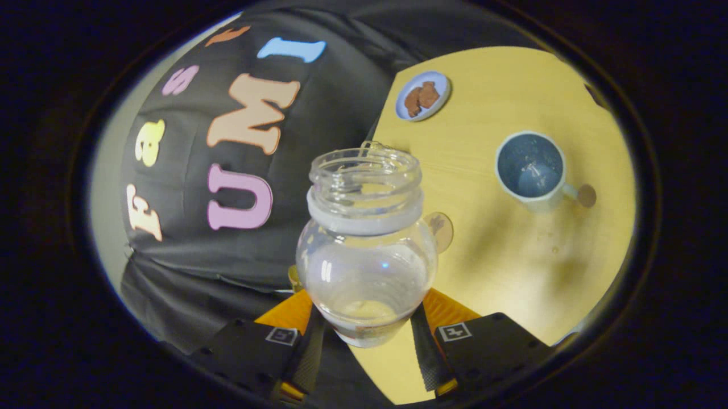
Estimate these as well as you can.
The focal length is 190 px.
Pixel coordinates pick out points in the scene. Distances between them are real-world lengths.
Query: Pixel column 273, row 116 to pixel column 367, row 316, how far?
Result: About 73.8 centimetres apart.
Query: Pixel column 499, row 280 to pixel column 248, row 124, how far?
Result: About 84.7 centimetres apart.
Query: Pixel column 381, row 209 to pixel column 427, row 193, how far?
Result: About 33.2 centimetres apart.
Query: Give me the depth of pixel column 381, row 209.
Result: About 6.4 centimetres from the camera.
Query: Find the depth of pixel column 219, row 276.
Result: The depth is 65.7 centimetres.
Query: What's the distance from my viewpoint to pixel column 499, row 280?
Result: It's about 19.9 centimetres away.
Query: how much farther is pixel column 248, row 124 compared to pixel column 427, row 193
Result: By about 13.4 centimetres.
